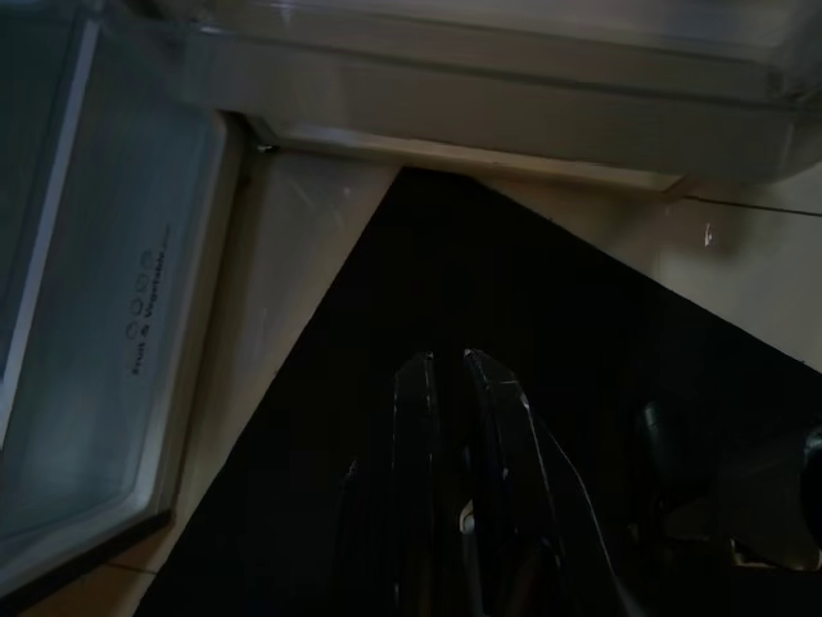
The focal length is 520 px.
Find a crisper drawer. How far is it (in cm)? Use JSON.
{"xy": [112, 307], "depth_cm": 51.7}
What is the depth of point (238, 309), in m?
0.704
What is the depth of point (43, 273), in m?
0.415
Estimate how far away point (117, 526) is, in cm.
52.6
